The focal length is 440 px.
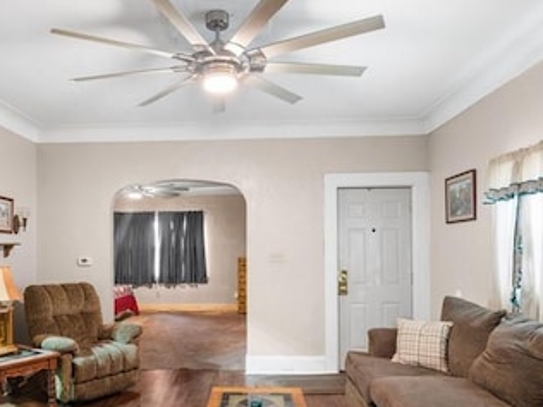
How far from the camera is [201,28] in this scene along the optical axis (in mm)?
2767

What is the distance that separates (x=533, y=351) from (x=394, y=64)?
2.19 m

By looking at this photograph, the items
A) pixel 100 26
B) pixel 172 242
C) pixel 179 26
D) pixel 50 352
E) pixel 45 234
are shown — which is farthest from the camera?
pixel 172 242

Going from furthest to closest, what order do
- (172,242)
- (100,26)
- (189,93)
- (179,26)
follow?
1. (172,242)
2. (189,93)
3. (100,26)
4. (179,26)

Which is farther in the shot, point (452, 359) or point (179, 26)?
point (452, 359)

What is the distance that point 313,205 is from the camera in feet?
16.0

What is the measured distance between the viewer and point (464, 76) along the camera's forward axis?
3.83 meters

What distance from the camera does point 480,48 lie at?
337cm

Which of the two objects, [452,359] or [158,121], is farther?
[158,121]

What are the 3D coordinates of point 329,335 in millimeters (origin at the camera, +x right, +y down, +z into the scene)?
(593, 1444, 4692)

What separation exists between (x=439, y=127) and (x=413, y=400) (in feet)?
10.0

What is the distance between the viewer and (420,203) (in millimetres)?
4923

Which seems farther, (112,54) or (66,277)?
(66,277)

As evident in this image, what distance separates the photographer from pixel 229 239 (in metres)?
9.92

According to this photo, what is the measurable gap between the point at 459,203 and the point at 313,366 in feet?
7.16

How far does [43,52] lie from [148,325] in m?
5.68

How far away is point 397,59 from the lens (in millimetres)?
3475

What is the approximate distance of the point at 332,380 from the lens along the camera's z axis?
4.42 meters

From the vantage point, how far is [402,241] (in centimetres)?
498

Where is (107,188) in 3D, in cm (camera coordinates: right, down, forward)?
(-185, -15, 476)

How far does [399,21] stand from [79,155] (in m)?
3.49

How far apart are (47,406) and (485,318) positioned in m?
3.39

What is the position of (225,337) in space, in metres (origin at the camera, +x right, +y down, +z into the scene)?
(-0.74, 2.11, 6.64)
